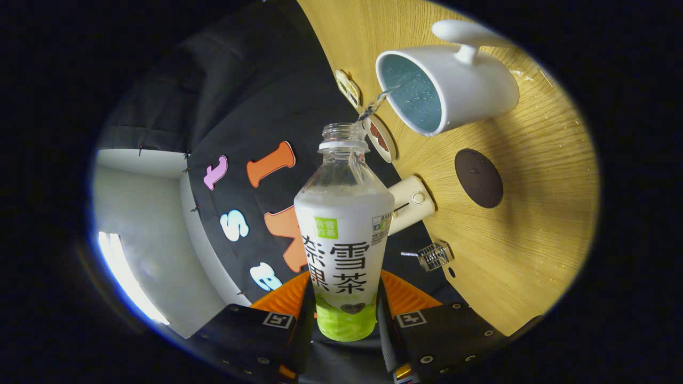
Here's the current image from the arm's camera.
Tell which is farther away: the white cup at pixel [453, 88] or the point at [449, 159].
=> the point at [449, 159]
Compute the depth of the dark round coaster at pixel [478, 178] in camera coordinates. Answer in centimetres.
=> 16.7cm
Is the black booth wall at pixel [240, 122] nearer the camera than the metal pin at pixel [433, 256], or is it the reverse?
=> the metal pin
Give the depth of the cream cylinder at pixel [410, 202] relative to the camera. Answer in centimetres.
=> 37.9cm
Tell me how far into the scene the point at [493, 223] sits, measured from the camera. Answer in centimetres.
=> 17.1cm
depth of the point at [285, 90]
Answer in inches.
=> 30.9in
